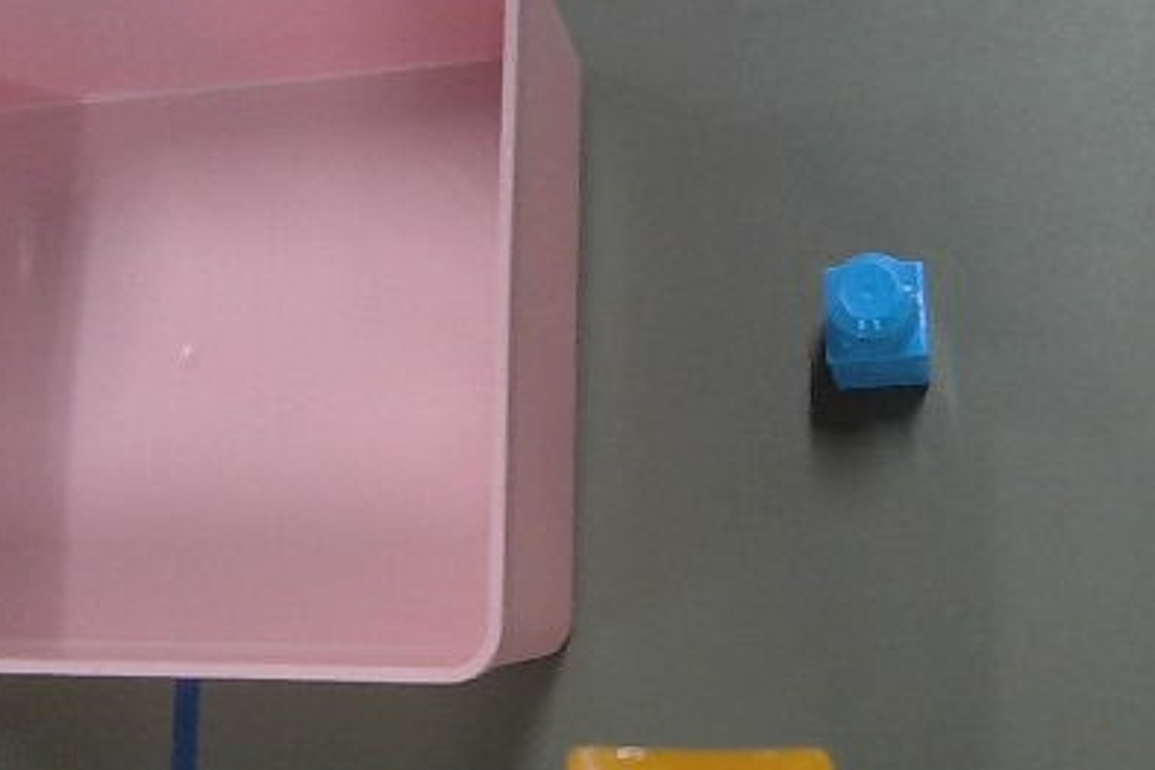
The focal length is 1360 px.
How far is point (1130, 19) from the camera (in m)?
0.461
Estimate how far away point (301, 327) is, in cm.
51.2
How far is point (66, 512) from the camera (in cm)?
52.3
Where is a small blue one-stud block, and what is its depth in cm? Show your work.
Location: (877, 327)
Endpoints: (824, 321), (930, 321)
Apparent span = 930 - 824 = 106 px
True span: about 3.3 cm
Distance = focal length * true span / apparent span = 1360 * 3.3 / 106 = 42.3 cm
